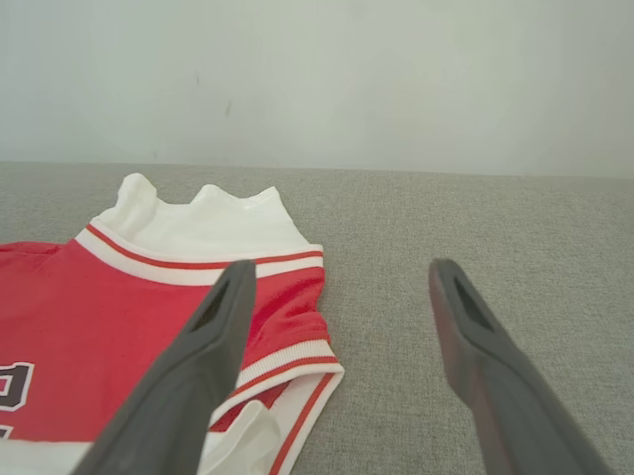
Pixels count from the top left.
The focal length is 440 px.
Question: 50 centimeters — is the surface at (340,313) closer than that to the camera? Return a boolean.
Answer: true

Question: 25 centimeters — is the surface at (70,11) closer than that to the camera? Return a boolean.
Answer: false

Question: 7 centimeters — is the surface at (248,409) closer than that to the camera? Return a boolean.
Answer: false

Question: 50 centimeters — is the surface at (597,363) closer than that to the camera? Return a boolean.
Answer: true

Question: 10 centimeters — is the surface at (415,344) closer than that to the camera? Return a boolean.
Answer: false

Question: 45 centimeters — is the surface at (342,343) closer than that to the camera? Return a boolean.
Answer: true

